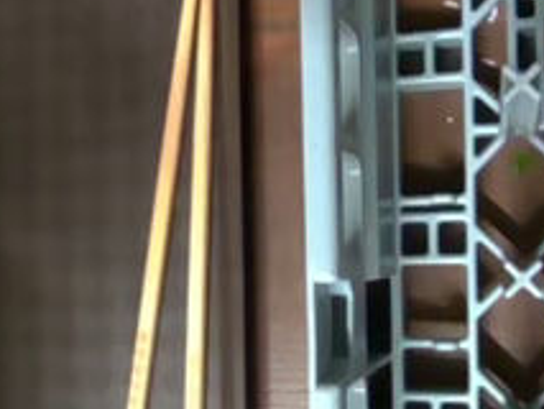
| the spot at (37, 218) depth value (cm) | 37.1 |
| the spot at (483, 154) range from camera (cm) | 30.7 |
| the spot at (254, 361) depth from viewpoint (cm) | 34.1 |
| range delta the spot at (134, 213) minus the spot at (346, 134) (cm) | 9.3 |
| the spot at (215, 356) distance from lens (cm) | 34.4 |
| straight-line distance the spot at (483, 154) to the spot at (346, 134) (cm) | 6.9 |
